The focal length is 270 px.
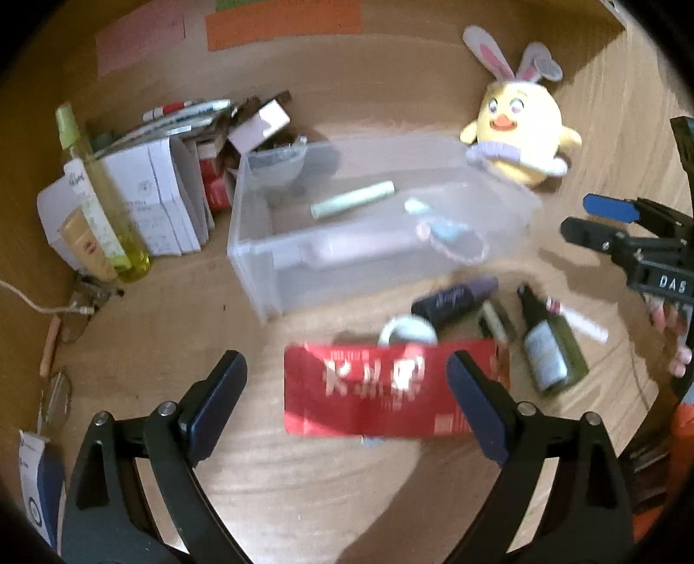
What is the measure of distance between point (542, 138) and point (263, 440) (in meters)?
0.462

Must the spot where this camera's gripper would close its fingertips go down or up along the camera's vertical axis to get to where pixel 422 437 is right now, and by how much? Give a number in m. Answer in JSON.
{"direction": "down", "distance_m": 0.051}

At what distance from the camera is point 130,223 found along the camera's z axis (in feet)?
0.723

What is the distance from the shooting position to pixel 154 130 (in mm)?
195

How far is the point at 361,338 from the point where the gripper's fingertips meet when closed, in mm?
64

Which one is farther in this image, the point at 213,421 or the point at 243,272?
the point at 243,272

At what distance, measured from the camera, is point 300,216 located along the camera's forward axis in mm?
293

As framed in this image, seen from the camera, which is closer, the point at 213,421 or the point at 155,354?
the point at 213,421

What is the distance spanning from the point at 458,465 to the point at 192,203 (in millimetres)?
324

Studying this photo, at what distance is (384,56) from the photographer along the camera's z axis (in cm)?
28.2

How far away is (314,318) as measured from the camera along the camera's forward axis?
206 mm

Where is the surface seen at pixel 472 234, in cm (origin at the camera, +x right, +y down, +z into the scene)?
(10.3, -3.8, 19.9)

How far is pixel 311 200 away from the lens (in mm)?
311

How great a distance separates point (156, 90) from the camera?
0.741 feet

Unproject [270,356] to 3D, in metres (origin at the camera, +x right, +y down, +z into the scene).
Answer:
(-0.056, 0.055, 0.184)

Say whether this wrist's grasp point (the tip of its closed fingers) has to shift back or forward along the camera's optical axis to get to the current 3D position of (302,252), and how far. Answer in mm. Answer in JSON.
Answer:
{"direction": "forward", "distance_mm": 32}

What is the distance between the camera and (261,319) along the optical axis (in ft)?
0.650

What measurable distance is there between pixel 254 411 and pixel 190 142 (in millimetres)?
259

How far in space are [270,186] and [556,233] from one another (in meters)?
0.377

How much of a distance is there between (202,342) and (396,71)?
1.397 ft

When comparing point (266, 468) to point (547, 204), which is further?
point (547, 204)

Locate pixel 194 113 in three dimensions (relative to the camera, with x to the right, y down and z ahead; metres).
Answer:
(-0.160, -0.177, 0.206)

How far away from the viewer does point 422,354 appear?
0.138 metres

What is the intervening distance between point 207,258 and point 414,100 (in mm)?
379

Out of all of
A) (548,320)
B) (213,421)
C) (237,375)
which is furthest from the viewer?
(548,320)

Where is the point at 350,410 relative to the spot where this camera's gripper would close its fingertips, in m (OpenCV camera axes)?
(0.002, 0.036, 0.002)

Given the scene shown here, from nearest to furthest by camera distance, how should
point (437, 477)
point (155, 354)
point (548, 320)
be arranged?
point (437, 477)
point (548, 320)
point (155, 354)
